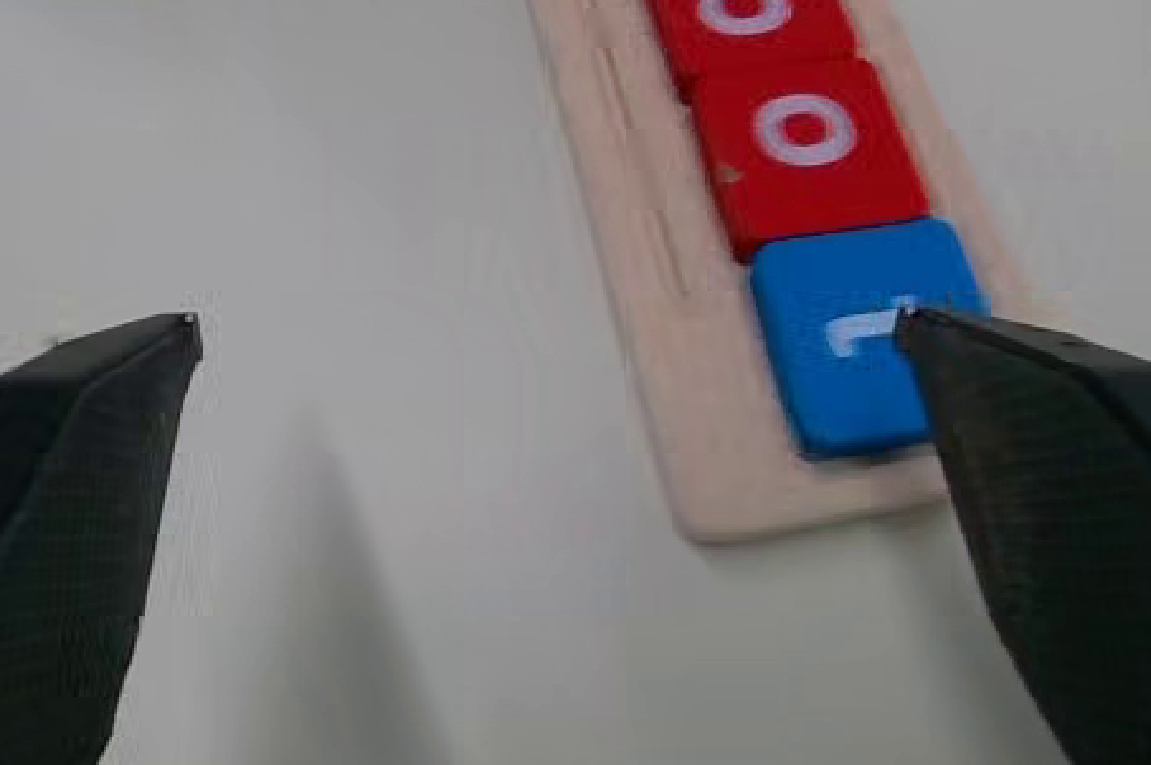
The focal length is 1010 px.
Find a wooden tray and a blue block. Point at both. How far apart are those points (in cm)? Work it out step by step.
Wooden tray: at (736, 477), depth ~ 15.1 cm
Blue block: at (832, 290), depth ~ 15.4 cm
Offset across the image ~ 3.2 cm
Depth offset = 15.4 - 15.1 = 0.3 cm
Straight-line distance = sqrt(offset across the image**2 + depth offset**2) = sqrt(3.2**2 + 0.3**2) = 3.2 cm
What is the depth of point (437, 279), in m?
0.17
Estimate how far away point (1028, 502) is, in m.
0.08
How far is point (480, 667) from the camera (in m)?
0.14
